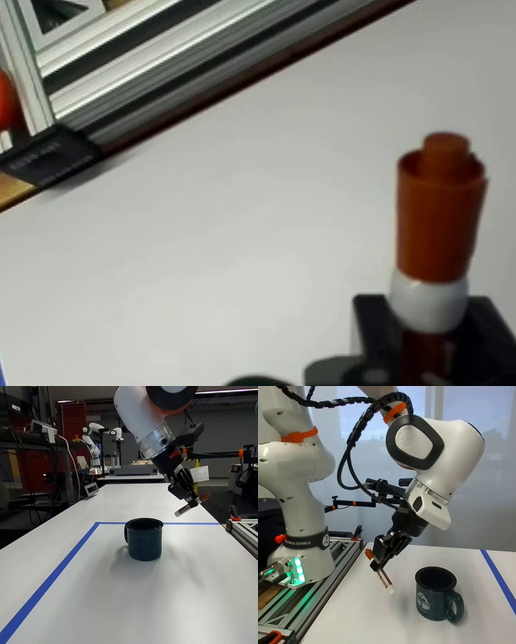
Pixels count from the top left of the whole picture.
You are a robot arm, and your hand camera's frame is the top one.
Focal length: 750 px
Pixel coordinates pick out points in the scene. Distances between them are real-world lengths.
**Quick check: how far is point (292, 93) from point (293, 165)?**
approx. 34 millimetres

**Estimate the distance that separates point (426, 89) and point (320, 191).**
approx. 64 millimetres

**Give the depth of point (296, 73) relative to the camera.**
approx. 350 millimetres

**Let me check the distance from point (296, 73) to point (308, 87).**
approx. 10 millimetres

